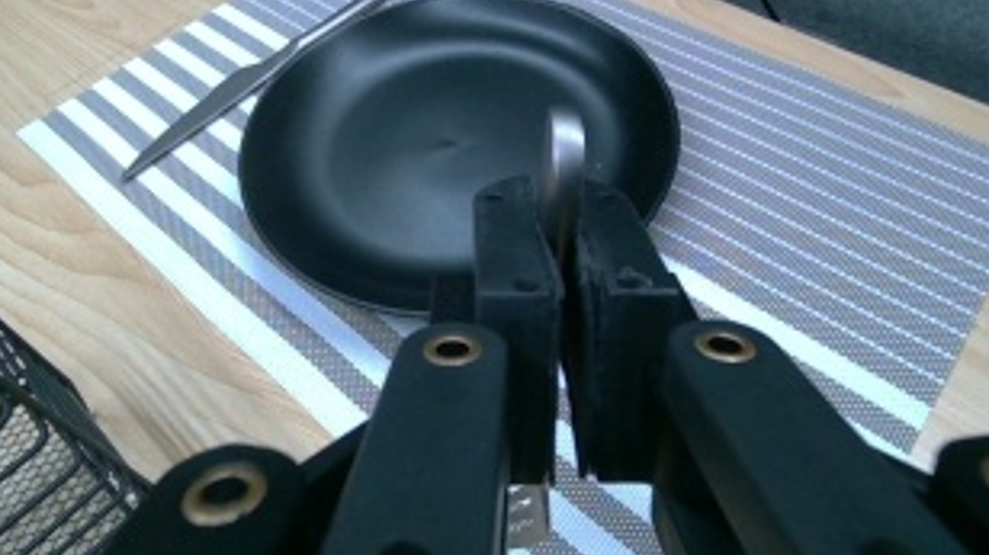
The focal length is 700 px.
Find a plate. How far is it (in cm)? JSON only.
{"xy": [435, 129], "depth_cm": 36.2}
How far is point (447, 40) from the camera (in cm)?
39.7
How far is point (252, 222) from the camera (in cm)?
31.1
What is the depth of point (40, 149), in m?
0.387
